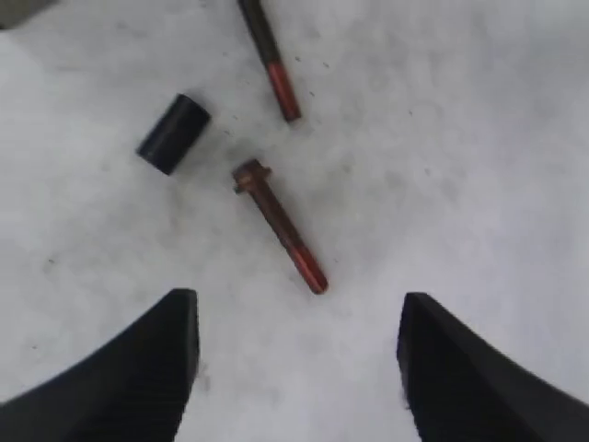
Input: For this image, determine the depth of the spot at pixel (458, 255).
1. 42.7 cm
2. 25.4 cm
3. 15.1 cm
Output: 2
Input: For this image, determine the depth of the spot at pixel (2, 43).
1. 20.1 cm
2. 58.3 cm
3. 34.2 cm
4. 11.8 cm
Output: 1
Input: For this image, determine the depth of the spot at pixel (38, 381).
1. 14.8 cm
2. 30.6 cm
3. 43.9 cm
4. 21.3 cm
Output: 4
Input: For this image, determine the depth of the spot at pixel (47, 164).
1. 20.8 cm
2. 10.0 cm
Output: 1
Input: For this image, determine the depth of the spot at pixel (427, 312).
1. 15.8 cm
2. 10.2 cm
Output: 2
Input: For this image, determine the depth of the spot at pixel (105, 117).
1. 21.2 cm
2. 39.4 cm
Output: 1
